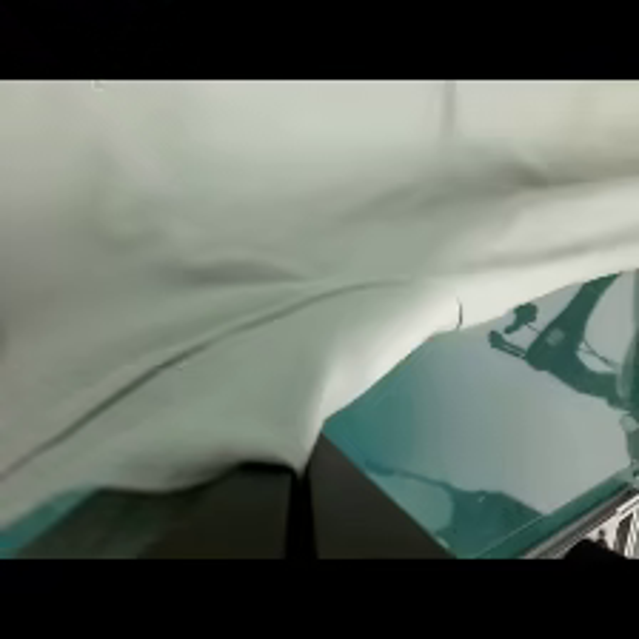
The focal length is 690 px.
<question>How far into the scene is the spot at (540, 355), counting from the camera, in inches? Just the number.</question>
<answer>22.5</answer>
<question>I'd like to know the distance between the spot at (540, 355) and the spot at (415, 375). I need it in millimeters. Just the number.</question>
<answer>165</answer>
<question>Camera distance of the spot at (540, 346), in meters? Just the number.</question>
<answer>0.567</answer>
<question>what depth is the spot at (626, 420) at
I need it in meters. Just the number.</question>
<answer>0.734</answer>
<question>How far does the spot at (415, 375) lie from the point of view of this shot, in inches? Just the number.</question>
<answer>18.2</answer>
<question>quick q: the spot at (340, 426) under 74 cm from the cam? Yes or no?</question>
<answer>yes</answer>
